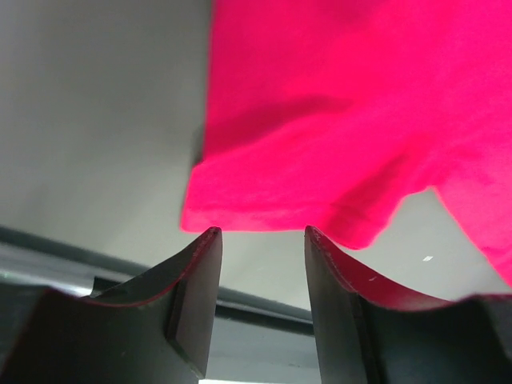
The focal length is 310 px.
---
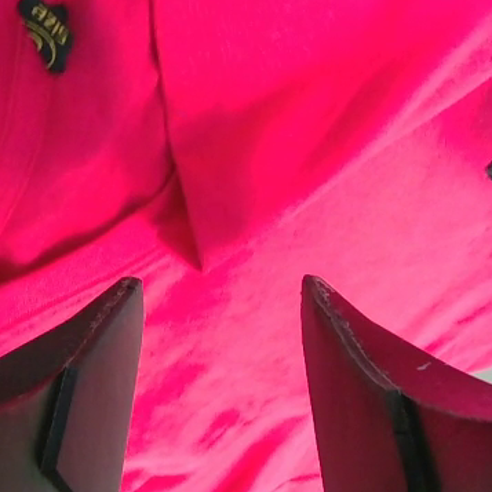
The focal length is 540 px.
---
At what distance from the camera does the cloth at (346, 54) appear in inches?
roughly 6.7 inches

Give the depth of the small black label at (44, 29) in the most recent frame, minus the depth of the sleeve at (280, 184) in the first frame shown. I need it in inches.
-3.1 inches

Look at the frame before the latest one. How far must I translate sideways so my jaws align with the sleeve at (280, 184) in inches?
right by 0.5 inches

